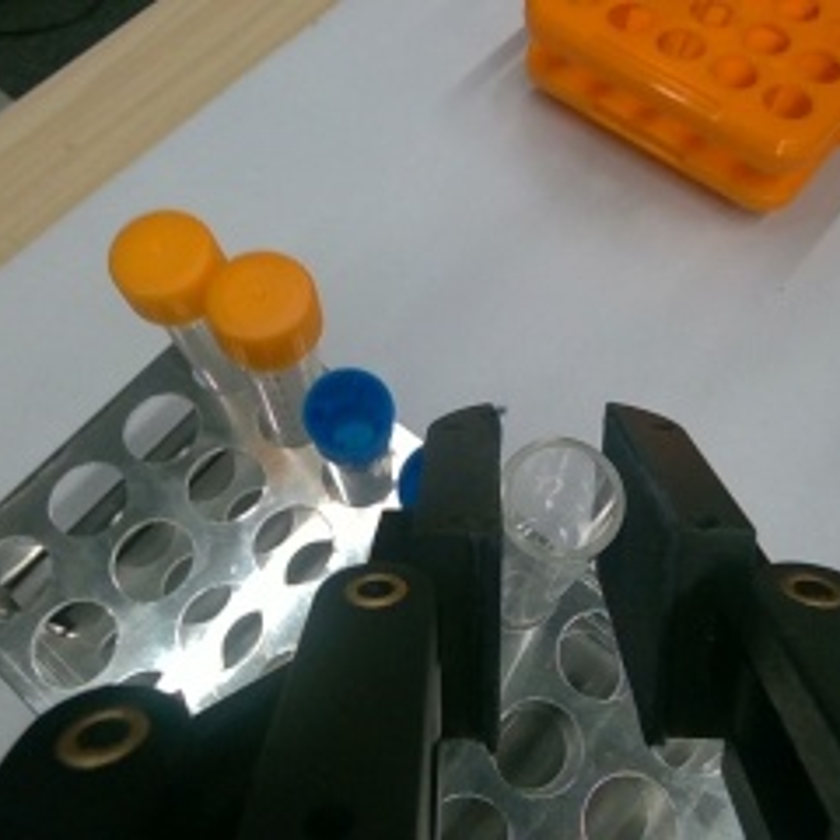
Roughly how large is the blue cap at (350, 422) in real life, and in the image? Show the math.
True size ≈ 1.7 cm
Opposite edges: (350, 369), (350, 463)
Size in pixels = 463 − 369 = 94 px
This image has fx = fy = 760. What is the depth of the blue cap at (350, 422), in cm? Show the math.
Depth = focal length × true size ÷ size in pixels = 760 × 1.7 ÷ 94 = 13.7 cm
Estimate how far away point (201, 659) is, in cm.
16.6
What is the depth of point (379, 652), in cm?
6.3
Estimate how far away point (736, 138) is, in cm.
26.4
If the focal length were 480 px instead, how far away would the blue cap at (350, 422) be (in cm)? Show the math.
Depth = focal length × true size ÷ size in pixels = 480 × 1.7 ÷ 94 = 8.7 cm
